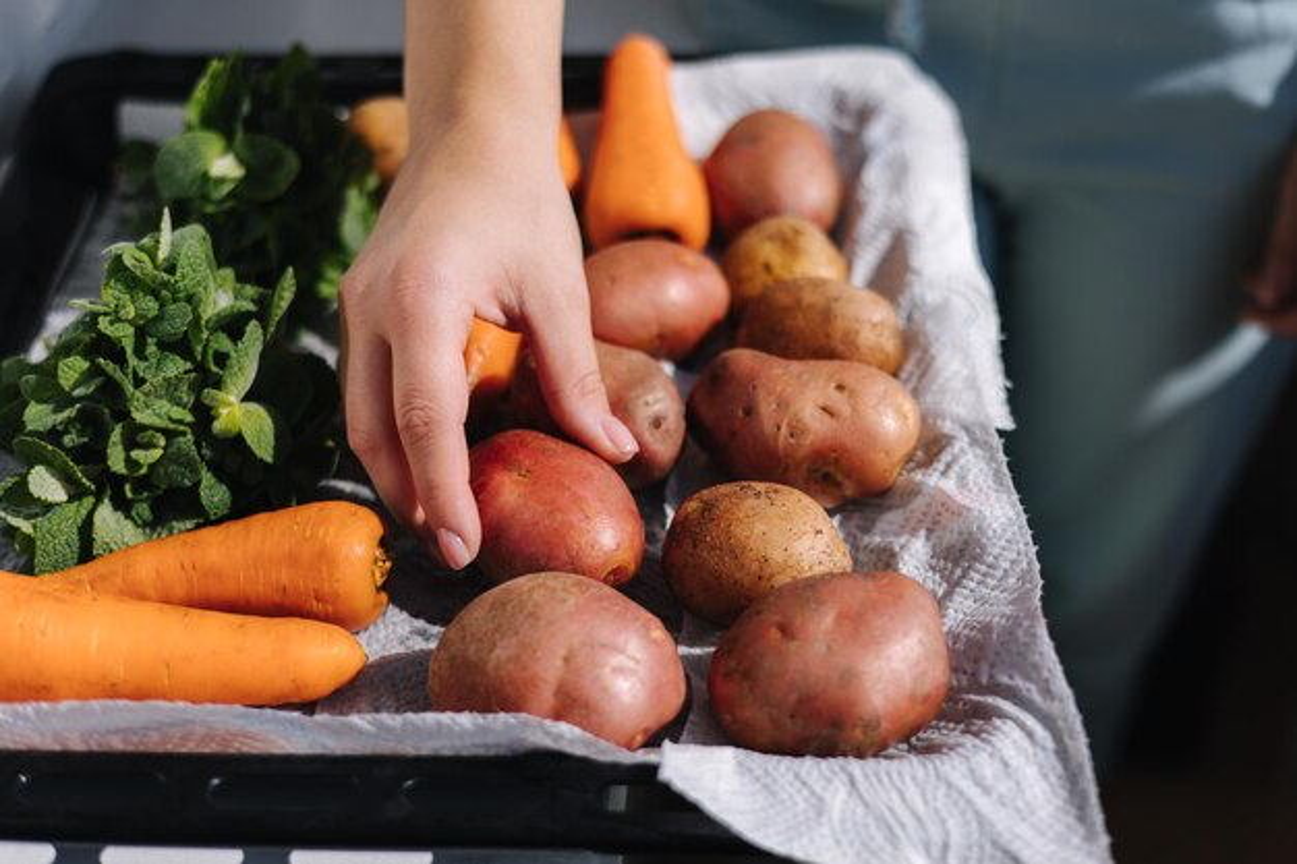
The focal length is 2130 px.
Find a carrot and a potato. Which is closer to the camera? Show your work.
Carrot: pixel (255, 564), depth ≈ 75.6 cm
Potato: pixel (560, 657), depth ≈ 68.6 cm
Compare the depths: 68.6 < 75.6
Closer to the camera: potato
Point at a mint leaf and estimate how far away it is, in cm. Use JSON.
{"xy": [61, 535], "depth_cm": 76.3}
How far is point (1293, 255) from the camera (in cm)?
107.9
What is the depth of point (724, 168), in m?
0.943
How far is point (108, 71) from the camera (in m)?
1.013
